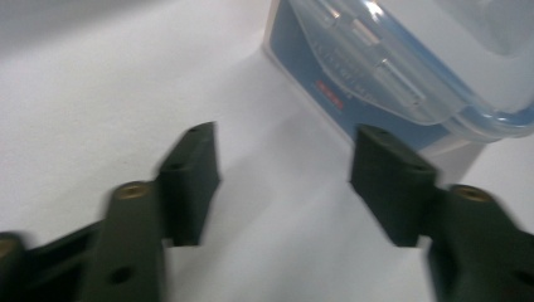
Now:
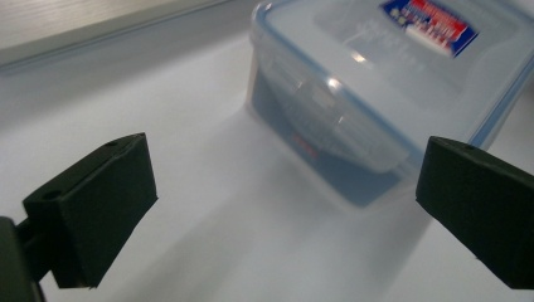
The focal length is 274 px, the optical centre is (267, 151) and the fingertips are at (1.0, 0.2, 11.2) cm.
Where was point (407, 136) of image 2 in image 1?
[466, 85]
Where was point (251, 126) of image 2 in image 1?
[267, 71]
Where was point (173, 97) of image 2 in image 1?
[179, 34]
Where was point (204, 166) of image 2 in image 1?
[216, 112]
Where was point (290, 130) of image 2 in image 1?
[314, 75]
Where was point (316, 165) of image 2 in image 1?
[339, 117]
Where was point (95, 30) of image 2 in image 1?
out of view
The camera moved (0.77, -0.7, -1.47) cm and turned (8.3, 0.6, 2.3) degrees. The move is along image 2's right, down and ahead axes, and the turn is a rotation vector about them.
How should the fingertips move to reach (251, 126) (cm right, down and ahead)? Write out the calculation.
Match in image 1: (267, 71)
Lens distortion: small
With the camera's turn undone = (267, 71) rotated by (-8.3, -0.6, -2.3) degrees = (262, 113)
Shift in y = 113 - 126 = -13 px
Pixels from centre = 113 - 151 = -38 px
Depth = (focal length · move down - pixels from centre · move ahead) / shift = (274 · (-0.7) - (-38) · (-1.47)) / (-13) = (-191.8 - 55.86) / (-13) = -247.66 / (-13) = 19.1 cm
Right of the camera = (x - centre x) · depth / focal length = (251 - 267) · 19.1 / 274 = -1.1 cm
Down from the camera = (y - centre y) · depth / focal length = (126 - 151) · 19.1 / 274 = -1.7 cm
Offset = (right, down, depth) - fingertips = (-1.1, -1.7, 19.1) - (1.0, 0.2, 11.2) = (-2.1, -1.9, 7.9) cm
Is that point where the fingertips would close? no
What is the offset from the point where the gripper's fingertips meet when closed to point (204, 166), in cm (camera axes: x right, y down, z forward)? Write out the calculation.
Match in image 1: (216, 112)
Lens distortion: small
With the camera's turn undone = (216, 112) rotated by (-8.3, -0.6, -2.3) degrees = (213, 154)
Shift in y = 154 - 166 = -12 px
Pixels from centre = 154 - 151 = 3 px
Depth = (focal length · move down - pixels from centre · move ahead) / shift = (274 · (-0.7) - 3 · (-1.47)) / (-12) = (-191.8 - (-4.41)) / (-12) = -187.39 / (-12) = 15.6 cm
Right of the camera = (x - centre x) · depth / focal length = (204 - 267) · 15.6 / 274 = -3.6 cm
Down from the camera = (y - centre y) · depth / focal length = (166 - 151) · 15.6 / 274 = 0.9 cm
Offset = (right, down, depth) - fingertips = (-3.6, 0.9, 15.6) - (1.0, 0.2, 11.2) = (-4.6, 0.7, 4.4) cm
Is that point where the fingertips would close? no
